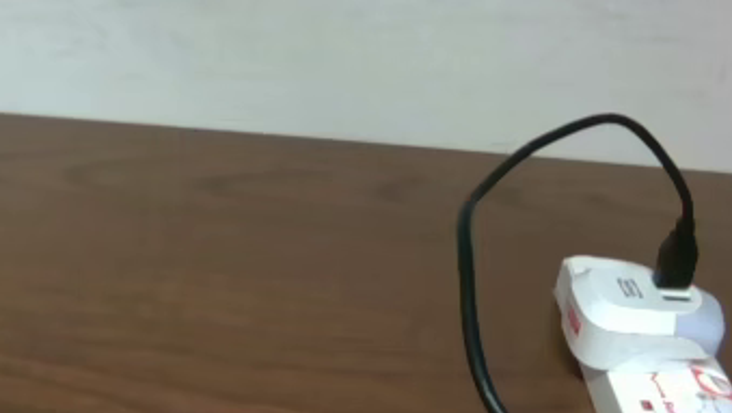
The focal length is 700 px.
<question>Find which of the spot at 622,251 and the spot at 473,33 lies farther from the camera.</question>
<answer>The spot at 473,33</answer>
<question>How distant is the spot at 225,184 from the spot at 672,3 (millimetres)?</question>
<answer>373 mm</answer>
<question>What distance is the spot at 370,141 from the camera at (millimetres)?</question>
<answer>615 mm</answer>
<question>For this image, is the spot at 450,24 less than 900 mm away from the camera?</question>
<answer>Yes</answer>
<question>Could you estimate how far the spot at 139,35 is from the camera (millimetres)?</question>
<answer>574 mm</answer>
<question>Could you estimate how far the spot at 672,3 is from the camera (millimetres)?</question>
<answer>564 mm</answer>
<question>Report the depth value at the spot at 225,184. Give it in millimetres.</question>
<answer>526 mm</answer>
